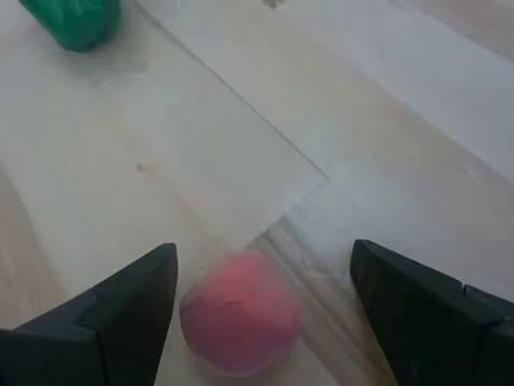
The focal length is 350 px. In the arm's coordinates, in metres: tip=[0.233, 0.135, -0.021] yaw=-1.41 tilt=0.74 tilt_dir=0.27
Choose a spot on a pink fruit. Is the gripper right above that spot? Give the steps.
Pink fruit: at (240, 311)
Where the gripper would land: (267, 257)
Offset right in the picture ~ -0.007 m
Offset up in the picture ~ -0.018 m
Picture right, in the arm's axes = (cos(yaw), sin(yaw)) = (cos(-1.41), sin(-1.41)) = (0.160, -0.987)
Picture up, in the arm's axes = (-sin(yaw), cos(yaw)) = (0.987, 0.160)
Move = offset right * picture right + offset up * picture up = -0.007 * (0.160, -0.987) + (-0.018) * (0.987, 0.160) = (-0.019, 0.004) m
New position = tip + move = (0.233, 0.135) + (-0.019, 0.004) = (0.214, 0.139) m
Length of the move = sqrt((-0.019)**2 + 0.004**2) = 0.019 m
Lined up (within 0.02 m)? 0.019 < 0.02, so yes
